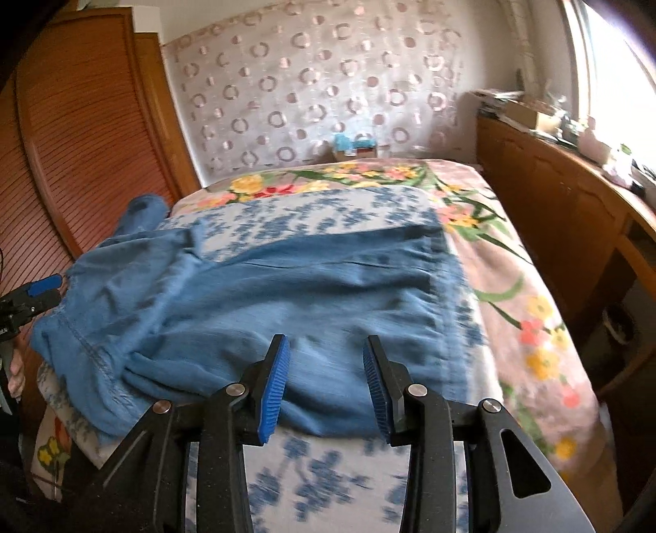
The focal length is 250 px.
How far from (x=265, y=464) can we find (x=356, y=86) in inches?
78.28

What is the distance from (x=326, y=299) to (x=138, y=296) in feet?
0.743

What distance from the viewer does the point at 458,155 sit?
5.133ft

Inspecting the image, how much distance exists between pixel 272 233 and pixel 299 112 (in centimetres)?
173.4

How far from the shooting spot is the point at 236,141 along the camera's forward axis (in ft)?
5.881

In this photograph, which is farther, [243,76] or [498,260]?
[243,76]

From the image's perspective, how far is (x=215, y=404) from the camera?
0.220 feet

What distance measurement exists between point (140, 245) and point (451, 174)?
3.855ft

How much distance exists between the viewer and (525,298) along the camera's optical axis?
437 mm

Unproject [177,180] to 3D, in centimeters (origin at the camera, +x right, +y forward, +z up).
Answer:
(-79.4, 116.0, 55.7)

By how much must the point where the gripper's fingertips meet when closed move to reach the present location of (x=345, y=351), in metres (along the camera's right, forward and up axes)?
(0.016, 0.050, -0.013)

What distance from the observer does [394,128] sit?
1562 millimetres

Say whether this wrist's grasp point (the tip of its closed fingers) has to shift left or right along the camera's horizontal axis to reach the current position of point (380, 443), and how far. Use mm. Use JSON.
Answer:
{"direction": "right", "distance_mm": 35}

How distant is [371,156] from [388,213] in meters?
1.458

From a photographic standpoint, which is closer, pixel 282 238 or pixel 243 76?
pixel 282 238

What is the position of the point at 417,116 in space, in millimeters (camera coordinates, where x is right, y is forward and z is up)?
(677, 1452, 1183)

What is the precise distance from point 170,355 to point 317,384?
13.2 cm

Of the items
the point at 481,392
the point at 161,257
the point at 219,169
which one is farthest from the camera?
the point at 219,169

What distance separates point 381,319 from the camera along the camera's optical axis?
192 millimetres

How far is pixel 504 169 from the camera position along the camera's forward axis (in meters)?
1.163

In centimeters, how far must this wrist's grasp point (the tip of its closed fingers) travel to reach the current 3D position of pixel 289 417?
6.1

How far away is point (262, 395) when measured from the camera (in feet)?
0.244

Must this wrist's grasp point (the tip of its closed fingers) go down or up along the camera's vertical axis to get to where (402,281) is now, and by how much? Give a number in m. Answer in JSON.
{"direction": "up", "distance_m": 0.038}

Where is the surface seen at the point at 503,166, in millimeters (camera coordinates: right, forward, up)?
(1114, 1162, 714)

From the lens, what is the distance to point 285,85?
1.447 m

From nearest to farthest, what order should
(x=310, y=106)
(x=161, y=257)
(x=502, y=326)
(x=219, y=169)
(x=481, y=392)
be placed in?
(x=481, y=392)
(x=161, y=257)
(x=502, y=326)
(x=310, y=106)
(x=219, y=169)

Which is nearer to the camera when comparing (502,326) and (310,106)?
(502,326)
